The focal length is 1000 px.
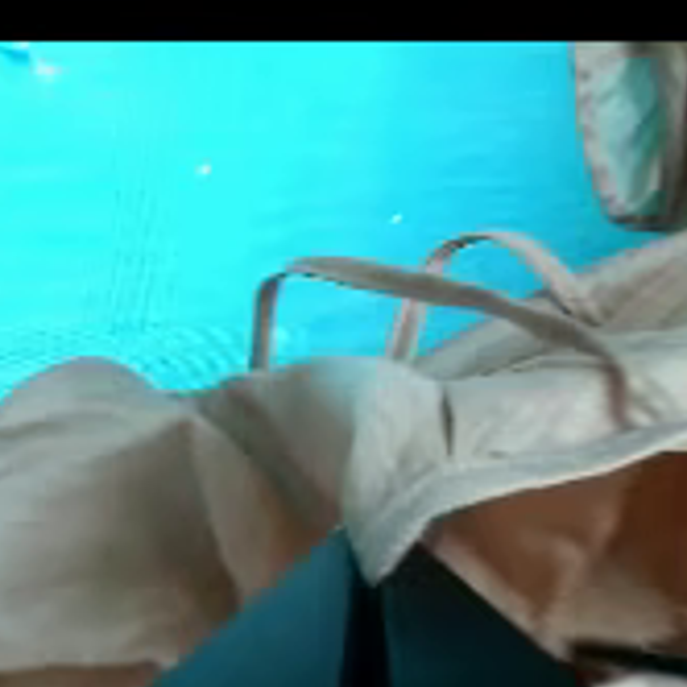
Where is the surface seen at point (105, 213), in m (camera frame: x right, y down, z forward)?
(-0.063, -0.035, 0.267)

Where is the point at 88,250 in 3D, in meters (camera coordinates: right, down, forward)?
(-0.068, -0.025, 0.267)

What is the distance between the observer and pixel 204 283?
28.3 centimetres

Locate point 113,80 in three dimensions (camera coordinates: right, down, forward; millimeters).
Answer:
(-59, -68, 262)

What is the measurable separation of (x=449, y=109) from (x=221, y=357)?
0.340 ft

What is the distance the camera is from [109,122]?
0.263 metres

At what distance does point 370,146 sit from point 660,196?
127 mm

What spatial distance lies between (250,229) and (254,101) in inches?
1.38

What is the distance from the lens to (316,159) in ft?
0.956

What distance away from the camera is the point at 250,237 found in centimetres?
28.6

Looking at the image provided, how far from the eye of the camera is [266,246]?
289 millimetres

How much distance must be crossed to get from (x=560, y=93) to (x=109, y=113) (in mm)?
150

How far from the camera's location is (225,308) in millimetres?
287

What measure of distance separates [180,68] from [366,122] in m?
0.058

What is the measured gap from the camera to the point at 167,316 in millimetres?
279

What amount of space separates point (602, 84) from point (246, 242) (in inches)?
5.63

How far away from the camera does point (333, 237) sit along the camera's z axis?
299 millimetres

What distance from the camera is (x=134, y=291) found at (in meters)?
0.275

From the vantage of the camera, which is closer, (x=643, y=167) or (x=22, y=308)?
(x=22, y=308)
